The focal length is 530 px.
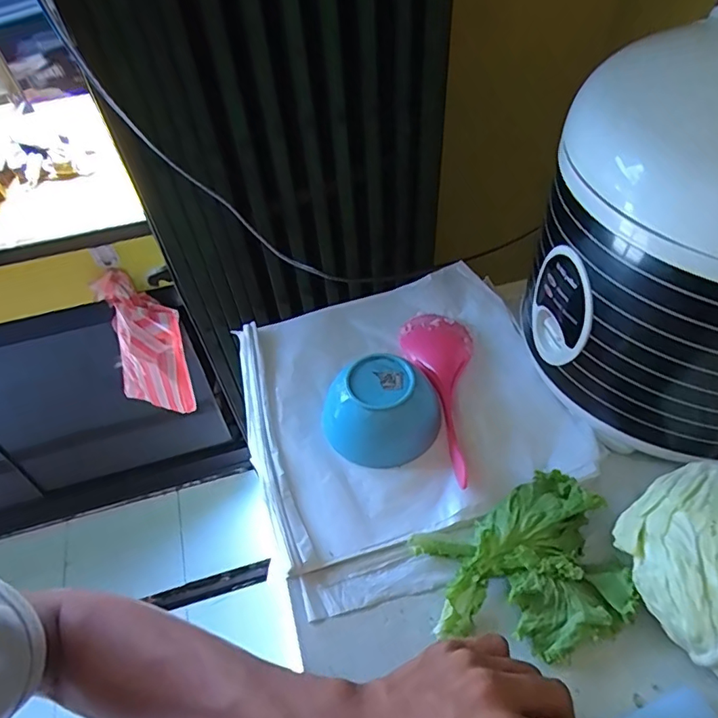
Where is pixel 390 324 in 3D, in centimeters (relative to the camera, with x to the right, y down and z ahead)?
(3.1, -3.4, 52.0)

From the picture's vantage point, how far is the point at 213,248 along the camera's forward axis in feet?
1.97

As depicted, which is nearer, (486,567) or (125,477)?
(486,567)

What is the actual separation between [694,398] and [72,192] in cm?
105.0

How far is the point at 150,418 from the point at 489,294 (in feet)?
4.76

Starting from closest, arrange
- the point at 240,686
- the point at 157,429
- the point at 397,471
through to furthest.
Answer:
the point at 240,686 < the point at 397,471 < the point at 157,429

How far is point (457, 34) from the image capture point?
0.50m

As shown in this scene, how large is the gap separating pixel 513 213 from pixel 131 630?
2.038 feet

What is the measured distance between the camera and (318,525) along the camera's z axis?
40.0 cm

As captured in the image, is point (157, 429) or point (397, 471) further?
point (157, 429)

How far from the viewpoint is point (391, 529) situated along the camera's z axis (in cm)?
39.6

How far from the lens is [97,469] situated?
1773mm

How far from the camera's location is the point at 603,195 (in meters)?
0.34

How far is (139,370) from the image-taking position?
43.16 inches

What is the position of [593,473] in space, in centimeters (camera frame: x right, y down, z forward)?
(17.9, 8.7, 40.0)

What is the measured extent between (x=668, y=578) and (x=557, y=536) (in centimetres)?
7.1

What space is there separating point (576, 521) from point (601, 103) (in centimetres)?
28.7

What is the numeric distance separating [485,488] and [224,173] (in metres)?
0.42

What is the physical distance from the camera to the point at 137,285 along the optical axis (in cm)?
97.0

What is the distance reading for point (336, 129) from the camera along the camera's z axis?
53.9 centimetres

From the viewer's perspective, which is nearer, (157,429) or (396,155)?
(396,155)

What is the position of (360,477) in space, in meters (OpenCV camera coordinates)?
(0.001, 0.095, 0.423)

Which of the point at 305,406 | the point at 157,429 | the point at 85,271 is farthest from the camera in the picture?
the point at 157,429
